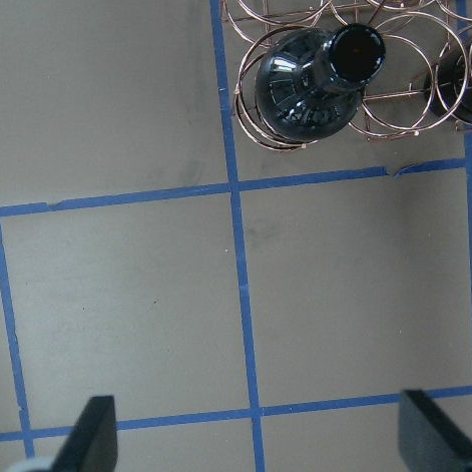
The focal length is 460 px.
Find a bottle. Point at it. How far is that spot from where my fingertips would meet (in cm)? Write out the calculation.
Where the fingertips would meet: at (254, 402), depth ≈ 16.0 cm
Bottle: at (319, 105), depth ≈ 29.3 cm
Forward = object depth - fingertip depth = 29.3 - 16.0 = 13.3 cm
Right of the fingertips ≈ 5.0 cm
Down from the fingertips ≈ -13.8 cm
Total distance = √(forward² + right² + down²) = √(13.3² + 5.0² + (-13.8)²) = 19.8 cm
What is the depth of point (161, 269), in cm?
47.4
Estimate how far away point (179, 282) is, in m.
0.47
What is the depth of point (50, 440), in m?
0.49
